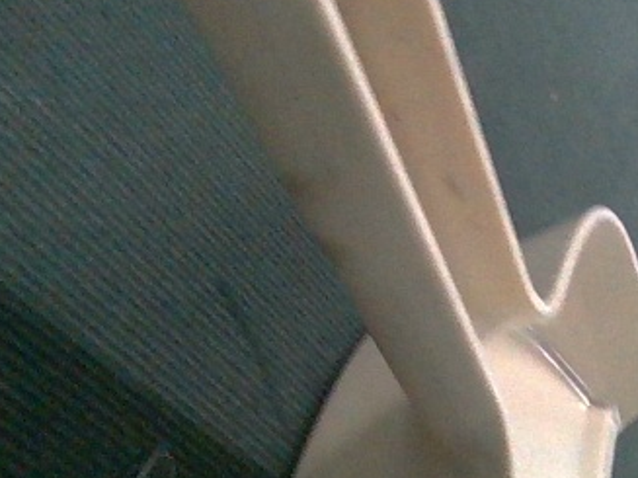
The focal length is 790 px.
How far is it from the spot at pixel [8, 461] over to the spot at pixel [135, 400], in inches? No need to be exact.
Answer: I get 1 inch.
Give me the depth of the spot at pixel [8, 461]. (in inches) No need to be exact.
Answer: Close to 5 inches.
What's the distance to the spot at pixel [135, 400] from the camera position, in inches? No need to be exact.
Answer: Its depth is about 6 inches.
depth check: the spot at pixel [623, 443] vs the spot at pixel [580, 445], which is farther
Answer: The spot at pixel [623, 443] is the farther one.
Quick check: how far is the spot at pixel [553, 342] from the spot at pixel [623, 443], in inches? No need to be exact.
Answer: 4 inches
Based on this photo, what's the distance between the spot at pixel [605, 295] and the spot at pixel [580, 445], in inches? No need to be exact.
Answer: ~3 inches
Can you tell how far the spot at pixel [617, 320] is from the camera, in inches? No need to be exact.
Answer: About 11 inches.
